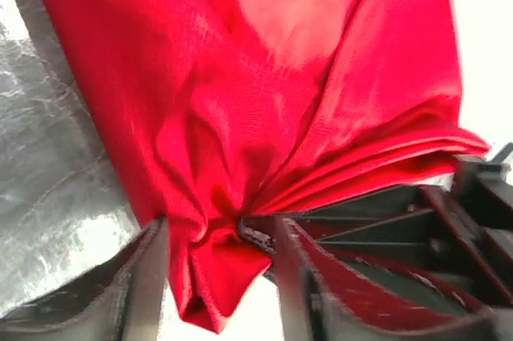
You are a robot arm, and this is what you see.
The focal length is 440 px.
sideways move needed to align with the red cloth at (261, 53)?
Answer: Looks like 15 millimeters to the right.
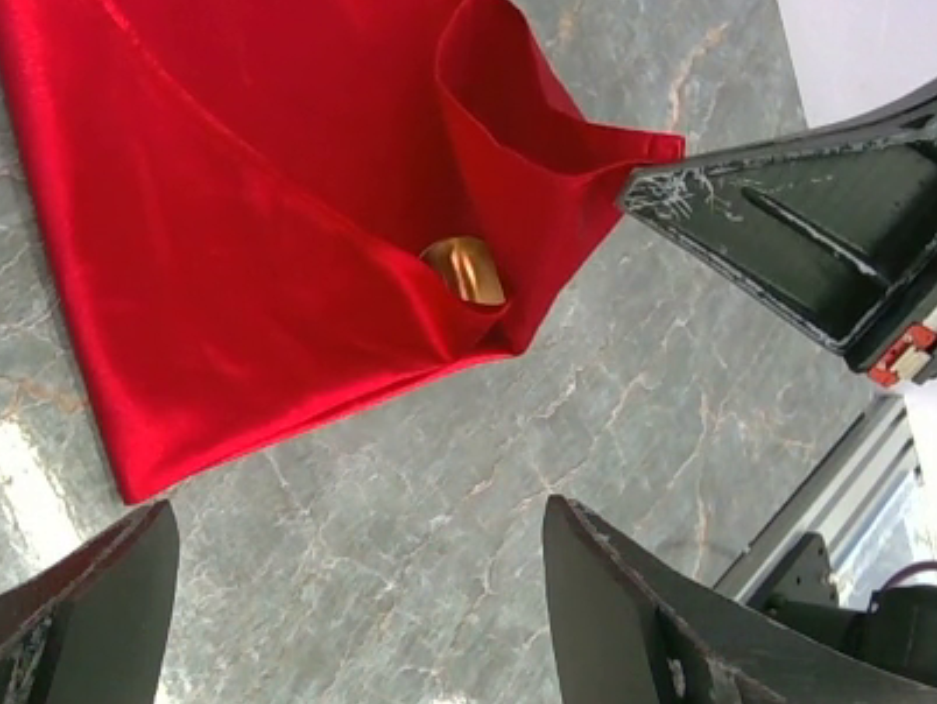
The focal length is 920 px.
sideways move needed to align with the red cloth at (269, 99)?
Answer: Looks like 40 millimeters to the left.
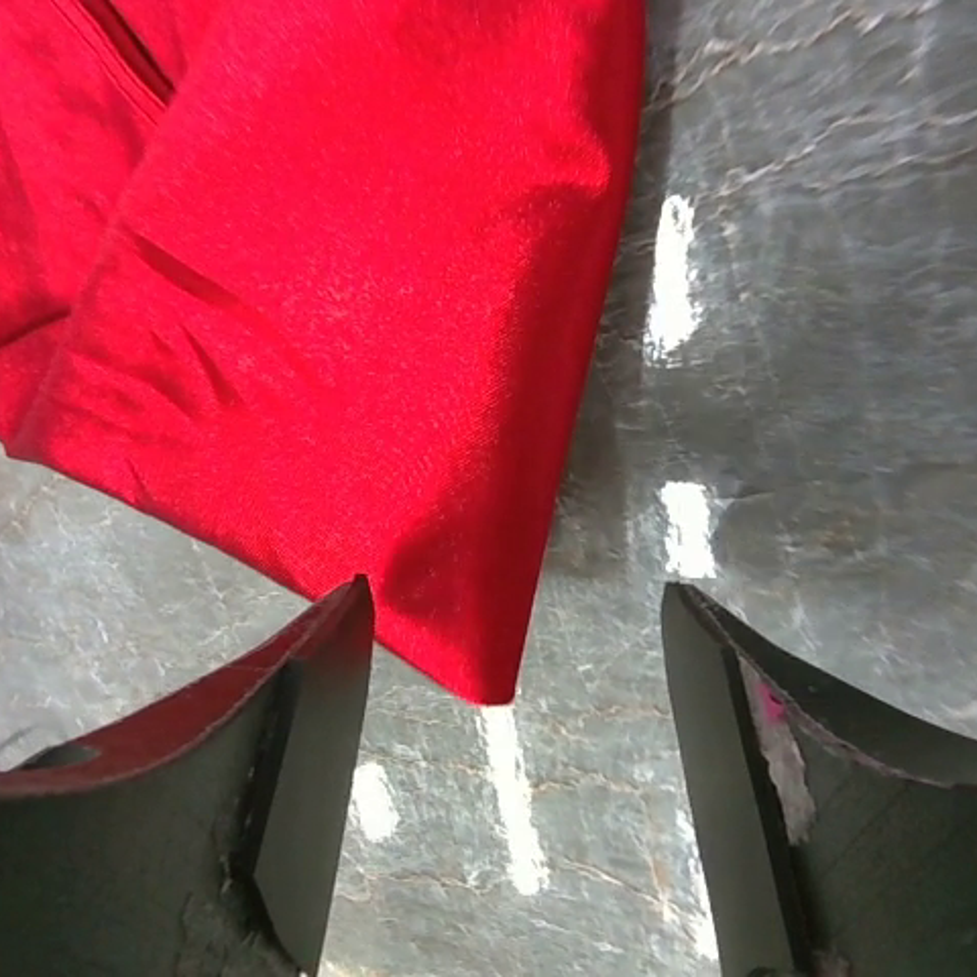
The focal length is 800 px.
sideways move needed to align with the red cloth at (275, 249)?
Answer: Looks like 51 millimeters to the left.
